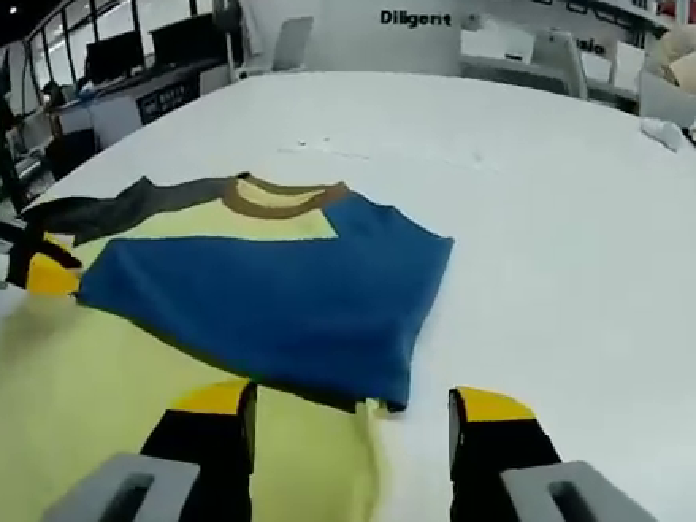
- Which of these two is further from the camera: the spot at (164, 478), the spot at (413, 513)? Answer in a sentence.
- Ranking the spot at (164, 478) and the spot at (413, 513) by depth, the farther comes out as the spot at (413, 513).
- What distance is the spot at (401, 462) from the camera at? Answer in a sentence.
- Looking through the camera, the spot at (401, 462) is about 0.111 m away.
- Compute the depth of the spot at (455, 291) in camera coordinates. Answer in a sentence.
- From the lens, the spot at (455, 291) is about 0.186 m away.
